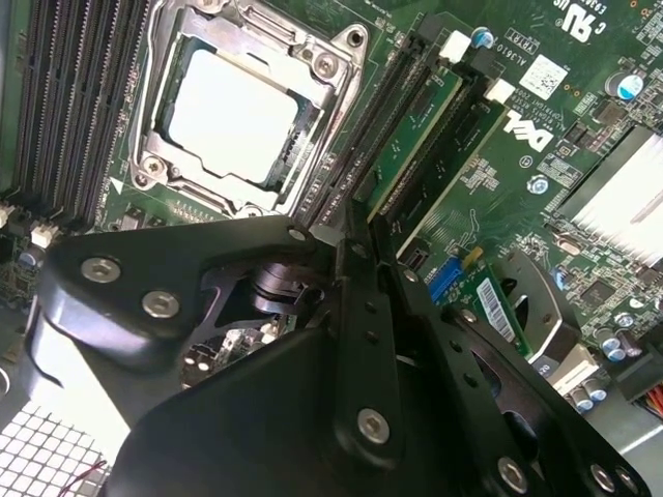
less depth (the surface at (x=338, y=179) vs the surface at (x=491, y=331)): The surface at (x=491, y=331).
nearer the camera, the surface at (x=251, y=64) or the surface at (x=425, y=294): The surface at (x=425, y=294).
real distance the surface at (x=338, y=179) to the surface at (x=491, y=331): 3.4 inches.
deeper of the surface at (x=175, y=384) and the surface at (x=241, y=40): The surface at (x=241, y=40).
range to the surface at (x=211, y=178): 6.8 inches.
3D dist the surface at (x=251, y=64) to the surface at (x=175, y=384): 4.6 inches.
